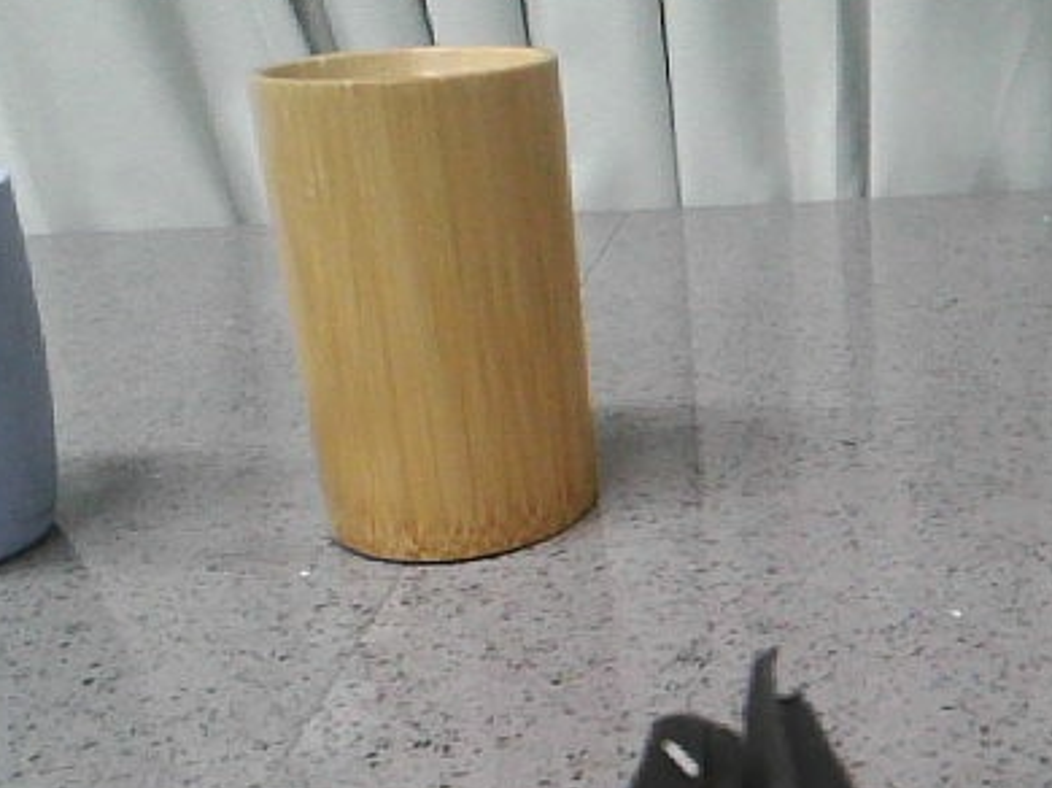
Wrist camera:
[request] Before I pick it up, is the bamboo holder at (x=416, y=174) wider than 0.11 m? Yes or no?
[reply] no
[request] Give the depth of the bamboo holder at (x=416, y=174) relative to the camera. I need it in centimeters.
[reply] I'd estimate 32.7 cm.
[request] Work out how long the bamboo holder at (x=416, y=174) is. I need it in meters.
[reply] Looks like 0.149 m.
